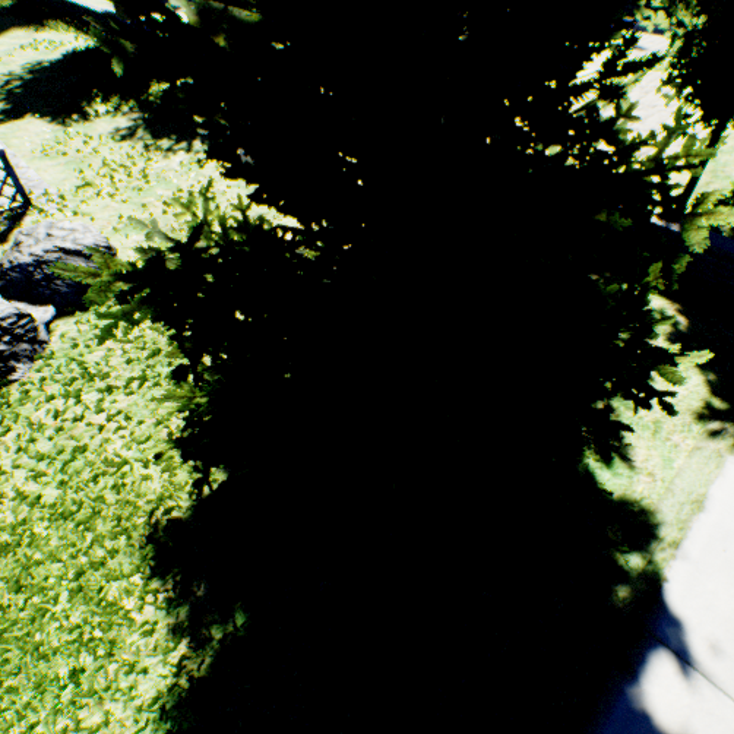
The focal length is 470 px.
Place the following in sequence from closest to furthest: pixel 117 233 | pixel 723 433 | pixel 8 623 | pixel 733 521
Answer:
pixel 8 623 → pixel 733 521 → pixel 723 433 → pixel 117 233

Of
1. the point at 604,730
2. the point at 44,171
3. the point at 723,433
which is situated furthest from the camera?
the point at 44,171

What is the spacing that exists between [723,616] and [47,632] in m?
5.50

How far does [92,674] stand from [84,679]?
2.9 inches

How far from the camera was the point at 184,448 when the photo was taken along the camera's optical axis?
4.22m

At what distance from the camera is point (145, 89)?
13.3 metres

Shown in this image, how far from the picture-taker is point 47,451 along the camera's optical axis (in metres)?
5.00

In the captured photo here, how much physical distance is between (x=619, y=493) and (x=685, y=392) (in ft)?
6.24

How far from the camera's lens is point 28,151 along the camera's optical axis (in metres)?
10.4

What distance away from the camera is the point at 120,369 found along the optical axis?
5.89 meters

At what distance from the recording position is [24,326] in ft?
19.4

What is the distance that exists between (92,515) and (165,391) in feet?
5.15

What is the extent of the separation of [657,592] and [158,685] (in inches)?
162

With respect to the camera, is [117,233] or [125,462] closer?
[125,462]

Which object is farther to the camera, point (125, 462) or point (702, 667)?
point (125, 462)

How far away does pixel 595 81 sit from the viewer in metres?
2.56

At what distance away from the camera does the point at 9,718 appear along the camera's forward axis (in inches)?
136

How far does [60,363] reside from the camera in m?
5.85

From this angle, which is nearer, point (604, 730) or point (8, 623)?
point (604, 730)

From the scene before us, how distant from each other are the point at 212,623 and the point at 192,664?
0.30m

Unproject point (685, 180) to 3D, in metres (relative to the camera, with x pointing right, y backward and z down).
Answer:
(6.78, -9.74, -3.97)

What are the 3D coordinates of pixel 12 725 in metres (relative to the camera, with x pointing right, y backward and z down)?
(-2.53, -3.44, 2.57)

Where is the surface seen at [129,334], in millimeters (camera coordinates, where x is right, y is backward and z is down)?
(-3155, -6312, -441)
